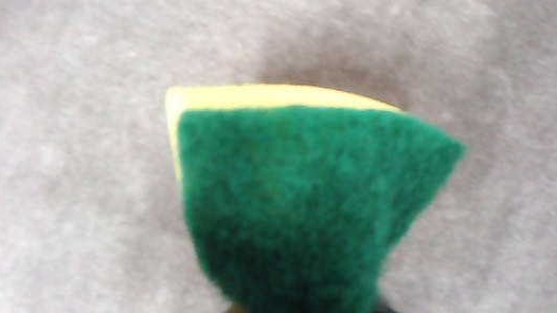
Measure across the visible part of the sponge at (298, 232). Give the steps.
Actual span ≈ 4.9 cm
Endpoints: (175, 167), (380, 276)
Span in the image = √((380 − 175)² + (276 − 167)²) = 232 px
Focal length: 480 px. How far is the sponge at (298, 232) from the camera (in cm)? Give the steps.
Depth = focal length × actual span / span in the image = 480 × 4.9 / 232 = 10.1 cm
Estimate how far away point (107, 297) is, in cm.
13.5
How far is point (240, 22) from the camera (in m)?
0.13
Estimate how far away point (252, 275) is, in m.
0.10
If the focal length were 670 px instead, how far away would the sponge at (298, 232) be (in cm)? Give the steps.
Depth = focal length × actual span / span in the image = 670 × 4.9 / 232 = 14.2 cm
